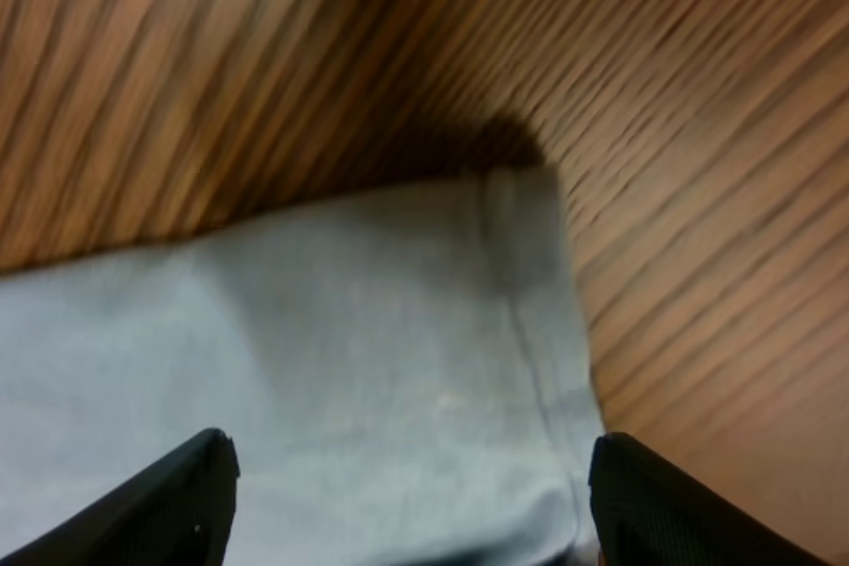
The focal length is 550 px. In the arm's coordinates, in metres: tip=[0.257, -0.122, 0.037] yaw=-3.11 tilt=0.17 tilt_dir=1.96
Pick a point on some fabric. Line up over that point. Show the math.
Fabric: pixel (355, 331)
Where the gripper would land: (401, 300)
Gap right in the picture ~ -0.011 m
Gap up in the picture ~ -0.009 m
Picture right, in the arm's axes = (cos(yaw), sin(yaw)) = (cos(-3.11), sin(-3.11)) = (-1.000, -0.032)
Picture up, in the arm's axes = (-sin(yaw), cos(yaw)) = (0.032, -1.000)
Move = gap right * picture right + gap up * picture up = -0.011 * (-1.000, -0.032) + (-0.009) * (0.032, -1.000) = (0.011, 0.009) m
Goal = tip + move = (0.257, -0.122) + (0.011, 0.009) = (0.268, -0.113) m
Distance to move = sqrt(0.011**2 + 0.009**2) = 0.014 m
Lined up to begin with (within 0.02 m)? 0.014 < 0.02, so yes
